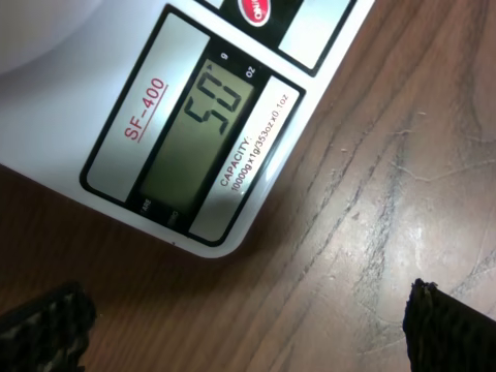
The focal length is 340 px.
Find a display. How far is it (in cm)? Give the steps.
Position in the image: (205, 123)
Edges: (166, 203), (231, 73)
Apparent size = sqrt((231 - 166)**2 + (203 - 73)**2) = 145 px
Real size ~ 5.3 cm
Distance = focal length * real size / apparent size = 340 * 5.3 / 145 = 12.4 cm
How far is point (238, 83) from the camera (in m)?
0.12
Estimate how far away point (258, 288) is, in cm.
15.1
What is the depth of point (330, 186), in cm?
14.7
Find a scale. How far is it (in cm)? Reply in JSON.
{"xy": [154, 133], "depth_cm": 11.9}
